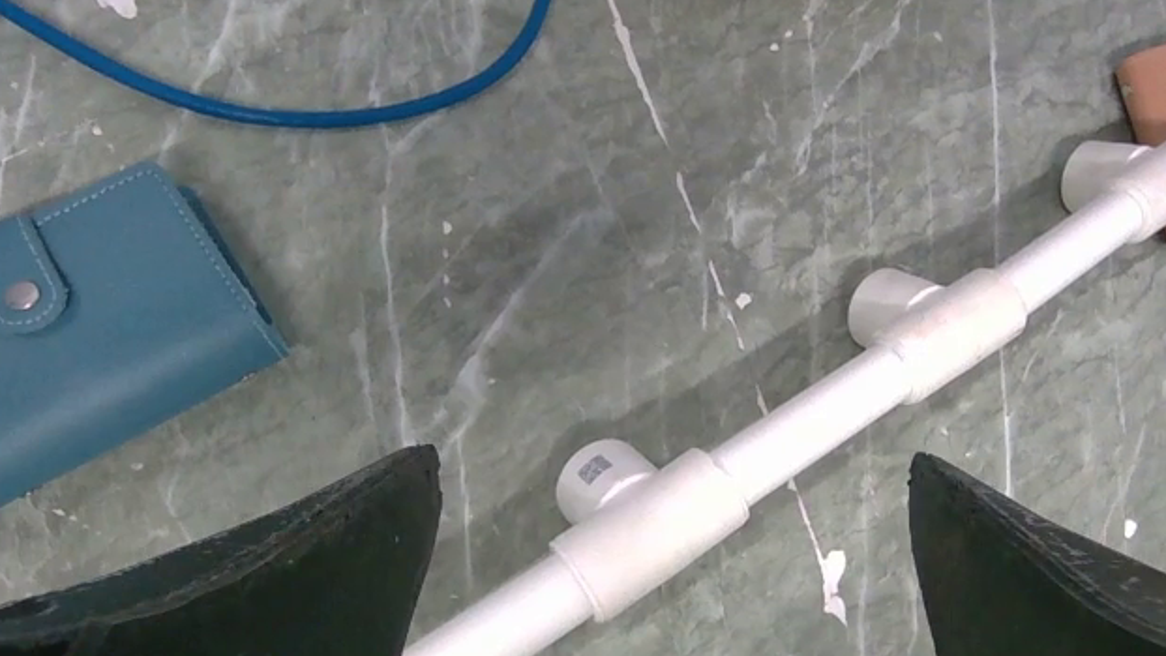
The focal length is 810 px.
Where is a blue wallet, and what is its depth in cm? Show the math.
Position in the image: (62, 340)
Endpoints: (1, 220), (118, 444)
Span in the image = √((118 − 1)² + (444 − 220)²) = 253 px
Physical span ≈ 7.7 cm
Distance from the camera = focal length × physical span / span in the image = 810 × 7.7 / 253 = 24.7 cm
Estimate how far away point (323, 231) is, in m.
0.30
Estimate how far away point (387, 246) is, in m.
0.31
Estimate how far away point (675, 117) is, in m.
0.36
